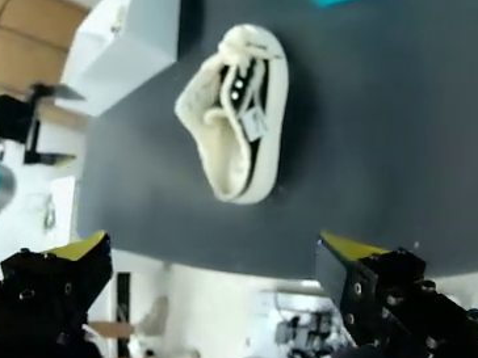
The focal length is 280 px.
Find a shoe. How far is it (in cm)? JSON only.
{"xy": [230, 106], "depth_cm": 30.3}
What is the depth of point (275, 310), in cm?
88.6
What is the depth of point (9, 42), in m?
1.174
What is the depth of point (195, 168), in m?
0.450
